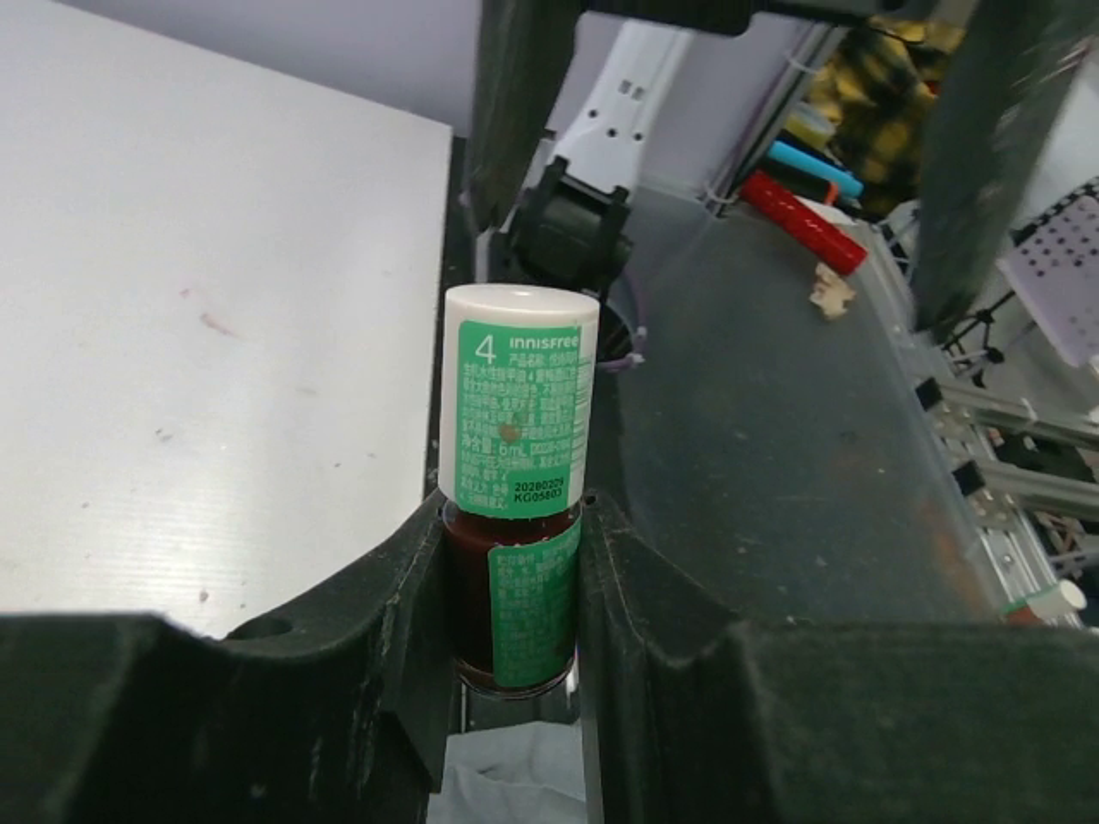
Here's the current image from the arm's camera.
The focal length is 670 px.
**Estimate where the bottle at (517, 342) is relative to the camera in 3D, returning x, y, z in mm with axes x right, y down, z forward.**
(-5, -11, 92)

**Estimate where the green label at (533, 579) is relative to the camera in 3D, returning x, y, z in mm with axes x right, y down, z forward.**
(-3, 25, 108)

